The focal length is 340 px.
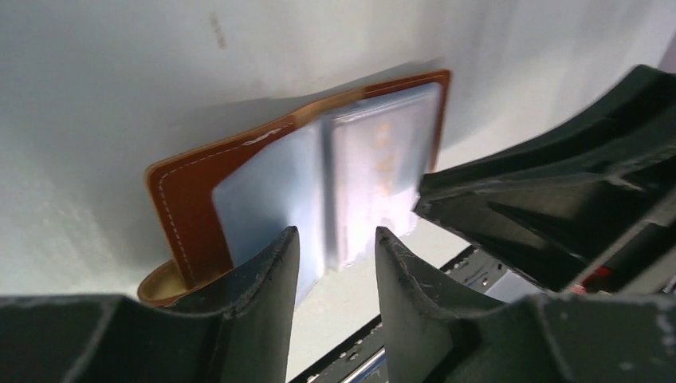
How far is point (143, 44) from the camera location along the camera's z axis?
0.10 m

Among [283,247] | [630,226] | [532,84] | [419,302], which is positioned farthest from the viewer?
[532,84]

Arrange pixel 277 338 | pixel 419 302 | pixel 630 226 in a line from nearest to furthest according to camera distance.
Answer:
pixel 419 302, pixel 277 338, pixel 630 226

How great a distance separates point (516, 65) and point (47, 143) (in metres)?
0.26

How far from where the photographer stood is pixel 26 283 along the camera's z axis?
0.358 ft

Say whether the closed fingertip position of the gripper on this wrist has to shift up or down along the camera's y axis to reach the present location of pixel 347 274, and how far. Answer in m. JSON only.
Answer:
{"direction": "down", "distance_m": 0.037}

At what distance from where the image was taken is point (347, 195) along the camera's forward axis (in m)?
0.17

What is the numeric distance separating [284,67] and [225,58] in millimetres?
24

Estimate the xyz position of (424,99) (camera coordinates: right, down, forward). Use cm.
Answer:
(4.2, -4.7, 17.0)

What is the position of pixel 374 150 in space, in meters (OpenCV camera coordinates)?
(0.017, -0.021, 0.165)

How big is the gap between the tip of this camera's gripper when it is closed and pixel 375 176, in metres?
0.04

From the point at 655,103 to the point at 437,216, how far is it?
0.11m

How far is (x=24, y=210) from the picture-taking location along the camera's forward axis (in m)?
0.10

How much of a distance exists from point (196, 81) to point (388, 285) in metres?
0.09

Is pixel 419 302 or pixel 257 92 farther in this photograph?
pixel 257 92

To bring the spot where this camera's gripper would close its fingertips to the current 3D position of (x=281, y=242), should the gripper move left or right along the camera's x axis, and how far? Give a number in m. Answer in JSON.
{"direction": "left", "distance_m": 0.019}

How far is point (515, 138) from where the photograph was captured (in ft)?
0.97

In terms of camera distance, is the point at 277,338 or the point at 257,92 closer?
the point at 277,338

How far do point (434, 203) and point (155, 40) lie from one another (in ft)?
0.45

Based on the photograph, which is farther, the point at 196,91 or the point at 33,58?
the point at 196,91

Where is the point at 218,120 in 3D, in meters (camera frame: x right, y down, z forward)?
(-0.044, -0.026, 0.124)

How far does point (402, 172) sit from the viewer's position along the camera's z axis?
18.7cm

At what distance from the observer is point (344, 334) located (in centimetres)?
27.1

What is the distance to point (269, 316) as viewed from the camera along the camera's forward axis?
84 mm

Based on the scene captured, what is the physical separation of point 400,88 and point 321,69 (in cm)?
4.7

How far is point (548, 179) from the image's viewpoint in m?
0.15

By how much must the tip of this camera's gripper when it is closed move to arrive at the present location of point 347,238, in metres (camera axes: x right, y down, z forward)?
(0.006, 0.007, 0.036)
